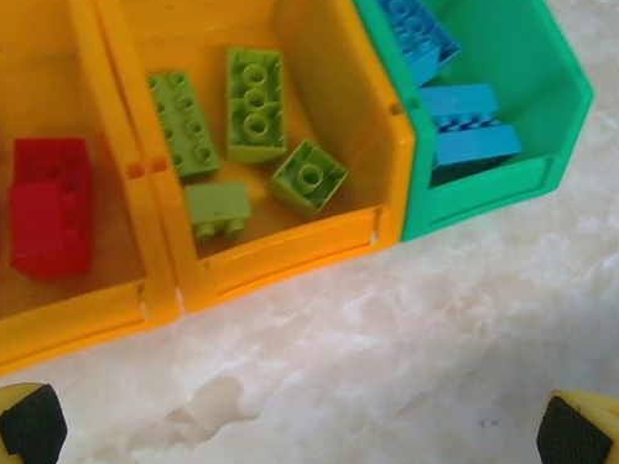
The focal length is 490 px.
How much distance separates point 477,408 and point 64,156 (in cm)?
26.7

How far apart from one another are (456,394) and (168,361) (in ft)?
0.542

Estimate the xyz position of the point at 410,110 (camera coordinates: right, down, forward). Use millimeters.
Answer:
(48, -58, 233)

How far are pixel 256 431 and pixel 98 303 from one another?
0.106m

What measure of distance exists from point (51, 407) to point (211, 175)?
197 millimetres

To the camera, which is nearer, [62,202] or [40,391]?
[40,391]

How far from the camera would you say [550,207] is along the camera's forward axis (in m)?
0.346

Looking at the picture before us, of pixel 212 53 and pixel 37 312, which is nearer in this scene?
pixel 37 312

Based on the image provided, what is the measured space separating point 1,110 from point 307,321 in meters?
0.201

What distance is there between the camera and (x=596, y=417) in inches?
3.11

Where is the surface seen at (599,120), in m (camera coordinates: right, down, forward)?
(0.226, -0.087, 0.384)

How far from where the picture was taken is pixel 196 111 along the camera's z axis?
275 mm

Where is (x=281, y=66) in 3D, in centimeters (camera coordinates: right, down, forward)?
(-1.6, -9.7, 28.5)

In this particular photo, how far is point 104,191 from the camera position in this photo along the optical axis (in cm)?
25.8

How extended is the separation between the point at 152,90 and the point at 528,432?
0.970ft

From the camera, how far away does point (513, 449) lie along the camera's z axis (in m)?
0.287

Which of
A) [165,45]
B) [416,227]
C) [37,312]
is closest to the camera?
[37,312]

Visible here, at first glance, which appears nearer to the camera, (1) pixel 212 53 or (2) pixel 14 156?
(2) pixel 14 156

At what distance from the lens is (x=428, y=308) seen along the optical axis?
0.297 meters

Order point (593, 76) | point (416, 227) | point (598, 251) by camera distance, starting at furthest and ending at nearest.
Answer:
point (593, 76), point (598, 251), point (416, 227)

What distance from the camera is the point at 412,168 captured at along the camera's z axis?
0.799 ft

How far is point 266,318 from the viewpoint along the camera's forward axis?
0.267 metres

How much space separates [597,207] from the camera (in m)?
0.358
